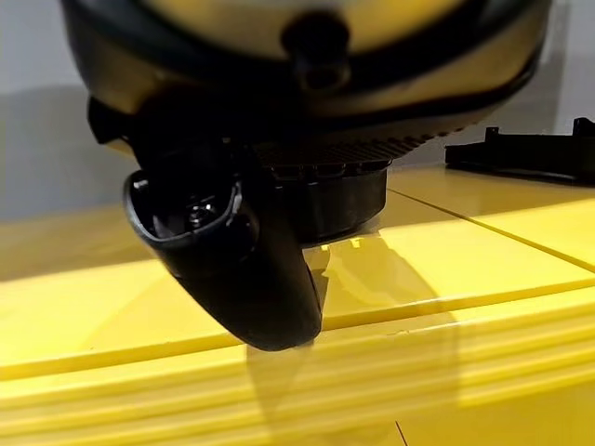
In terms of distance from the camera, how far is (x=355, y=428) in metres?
0.10

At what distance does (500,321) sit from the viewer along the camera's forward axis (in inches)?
4.12

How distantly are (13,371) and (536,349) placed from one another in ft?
0.67

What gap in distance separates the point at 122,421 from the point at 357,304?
9.8 cm

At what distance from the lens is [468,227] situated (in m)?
0.18

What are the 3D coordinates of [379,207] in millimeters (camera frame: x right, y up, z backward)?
(53, 17, -178)

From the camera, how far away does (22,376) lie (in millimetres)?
107

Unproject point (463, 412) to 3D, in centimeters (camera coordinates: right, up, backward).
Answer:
(6.2, -6.7, -10.4)

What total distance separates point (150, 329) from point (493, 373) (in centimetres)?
13.9

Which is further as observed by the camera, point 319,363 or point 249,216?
point 319,363

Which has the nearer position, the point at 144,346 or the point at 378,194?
the point at 144,346

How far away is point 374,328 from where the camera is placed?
104 mm

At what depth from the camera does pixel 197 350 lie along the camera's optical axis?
0.11 m

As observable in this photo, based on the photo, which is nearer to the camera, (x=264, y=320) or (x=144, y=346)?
(x=264, y=320)

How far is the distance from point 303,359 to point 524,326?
85mm

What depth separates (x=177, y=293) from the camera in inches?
5.68

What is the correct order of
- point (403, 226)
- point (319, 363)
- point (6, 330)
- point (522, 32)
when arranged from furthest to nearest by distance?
point (403, 226) > point (6, 330) > point (319, 363) > point (522, 32)

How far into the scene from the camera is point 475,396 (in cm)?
10.7

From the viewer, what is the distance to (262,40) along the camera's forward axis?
4.6 cm

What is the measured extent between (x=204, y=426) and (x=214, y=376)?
20 mm

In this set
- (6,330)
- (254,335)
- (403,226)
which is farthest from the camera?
(403,226)

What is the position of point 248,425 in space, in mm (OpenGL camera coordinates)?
(-18, -70, -102)

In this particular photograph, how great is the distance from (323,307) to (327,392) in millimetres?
30
